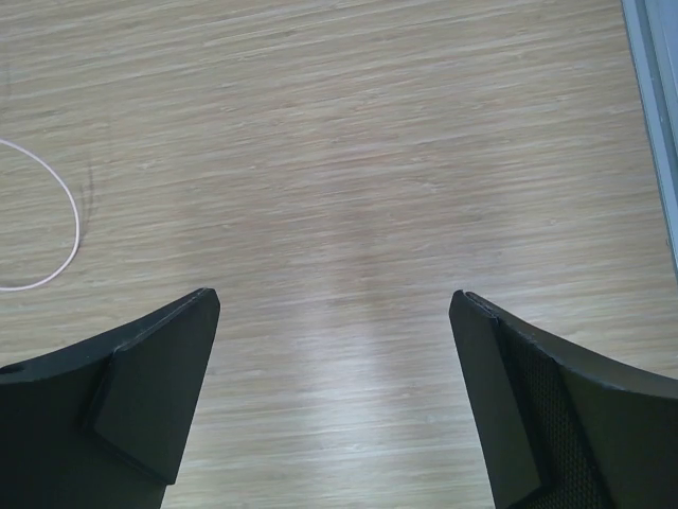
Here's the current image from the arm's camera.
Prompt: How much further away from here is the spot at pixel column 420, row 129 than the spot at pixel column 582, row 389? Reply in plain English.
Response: Relative to the spot at pixel column 582, row 389, the spot at pixel column 420, row 129 is further back by 28.3 centimeters.

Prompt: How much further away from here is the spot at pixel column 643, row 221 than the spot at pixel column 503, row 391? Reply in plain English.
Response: Relative to the spot at pixel column 503, row 391, the spot at pixel column 643, row 221 is further back by 22.5 centimeters.

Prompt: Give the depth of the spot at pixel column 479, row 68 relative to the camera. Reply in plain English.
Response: From the viewpoint of this photo, the spot at pixel column 479, row 68 is 35.5 centimeters away.

